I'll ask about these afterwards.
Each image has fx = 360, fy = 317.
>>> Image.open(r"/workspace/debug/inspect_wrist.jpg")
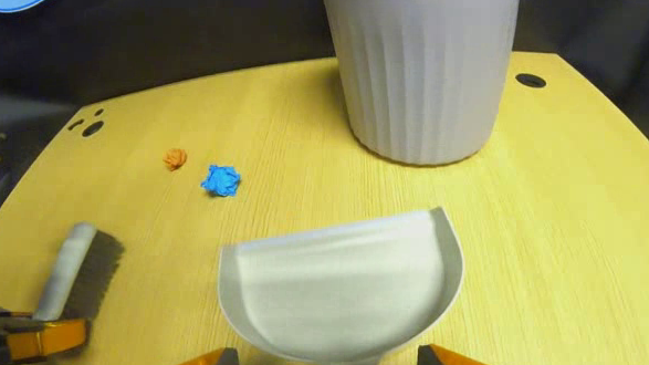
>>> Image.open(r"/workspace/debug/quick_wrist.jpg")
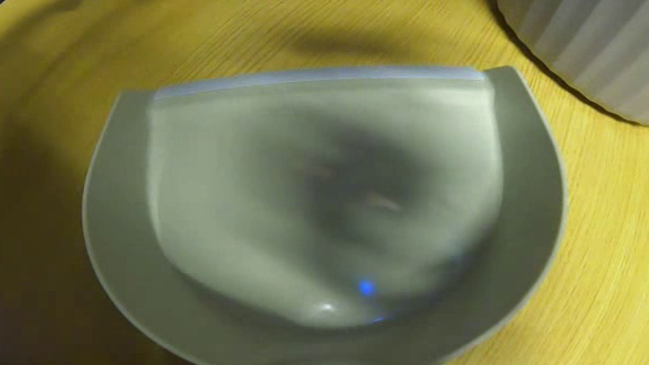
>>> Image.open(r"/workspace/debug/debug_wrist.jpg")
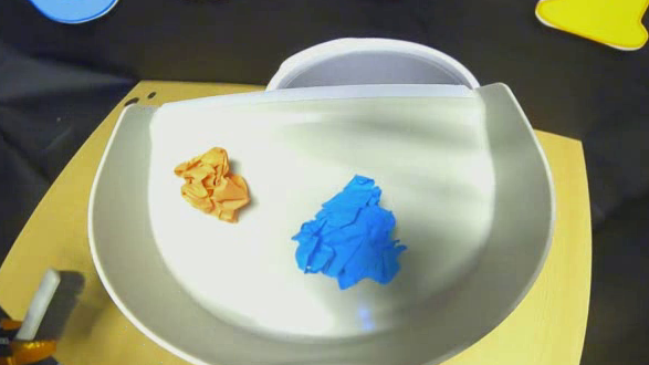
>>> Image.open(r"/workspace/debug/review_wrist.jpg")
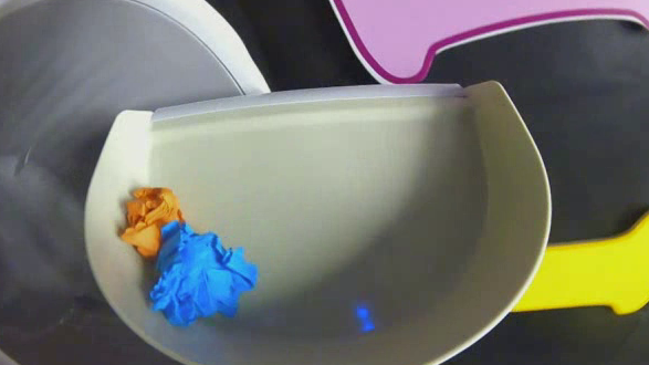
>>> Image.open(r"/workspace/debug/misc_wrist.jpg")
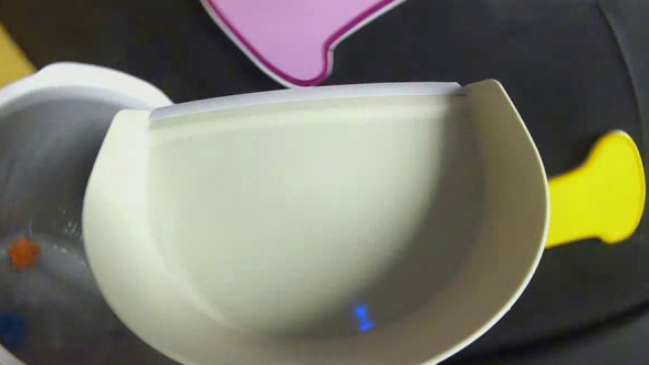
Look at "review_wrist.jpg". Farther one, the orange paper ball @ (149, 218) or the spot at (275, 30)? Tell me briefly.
Probably the spot at (275, 30).

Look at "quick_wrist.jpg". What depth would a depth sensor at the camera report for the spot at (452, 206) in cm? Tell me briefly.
14.7 cm from the camera.

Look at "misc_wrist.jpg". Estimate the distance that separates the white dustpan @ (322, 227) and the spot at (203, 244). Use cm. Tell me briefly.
Around 5.5 cm, point to point.

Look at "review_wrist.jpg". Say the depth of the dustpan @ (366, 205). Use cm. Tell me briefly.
Around 15.5 cm.

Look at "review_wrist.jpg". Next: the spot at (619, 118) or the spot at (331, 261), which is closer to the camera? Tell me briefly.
The spot at (331, 261) is nearer.

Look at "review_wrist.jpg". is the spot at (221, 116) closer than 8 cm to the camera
no

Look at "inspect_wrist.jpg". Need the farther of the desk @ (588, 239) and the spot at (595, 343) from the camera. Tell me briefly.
Farther: the desk @ (588, 239)

